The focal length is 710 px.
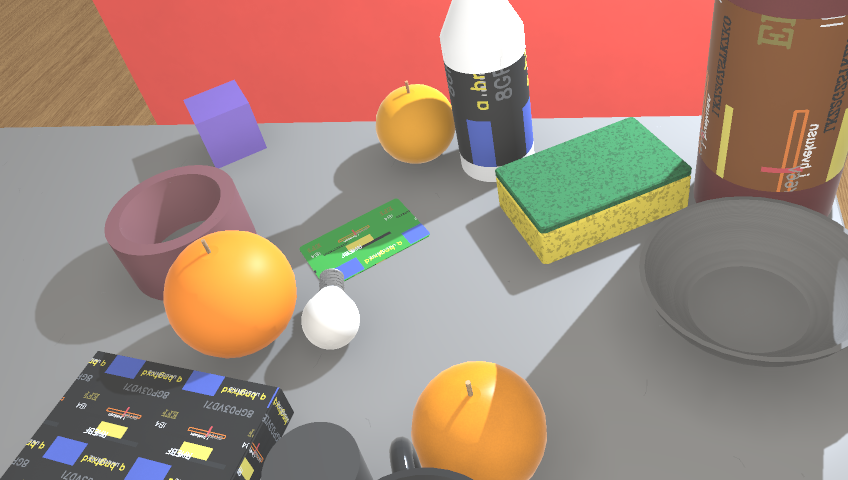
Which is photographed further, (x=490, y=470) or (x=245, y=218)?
(x=245, y=218)

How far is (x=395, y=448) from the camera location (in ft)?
0.985

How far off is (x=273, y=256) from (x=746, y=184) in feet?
0.975

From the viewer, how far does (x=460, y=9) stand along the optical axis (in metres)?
0.472

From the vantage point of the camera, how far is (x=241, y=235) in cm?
44.9

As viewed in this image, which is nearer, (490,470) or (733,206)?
(490,470)

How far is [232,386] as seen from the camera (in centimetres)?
42.1

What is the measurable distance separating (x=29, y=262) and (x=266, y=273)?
10.64 inches

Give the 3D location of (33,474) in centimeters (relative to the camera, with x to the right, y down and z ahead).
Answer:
(-21.9, 13.2, 40.1)

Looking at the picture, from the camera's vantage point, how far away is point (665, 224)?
43.9 centimetres

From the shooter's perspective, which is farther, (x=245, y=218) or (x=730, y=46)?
(x=245, y=218)

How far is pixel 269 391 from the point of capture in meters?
0.413

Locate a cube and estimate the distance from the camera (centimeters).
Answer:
[225,123], 60.9 centimeters

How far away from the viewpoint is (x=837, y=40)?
14.39 inches

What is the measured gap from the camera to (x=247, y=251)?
43.6cm

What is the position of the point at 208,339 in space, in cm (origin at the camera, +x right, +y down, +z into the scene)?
(-12.9, 6.0, 42.8)

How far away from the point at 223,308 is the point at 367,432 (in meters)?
0.111

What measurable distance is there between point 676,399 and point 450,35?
271mm
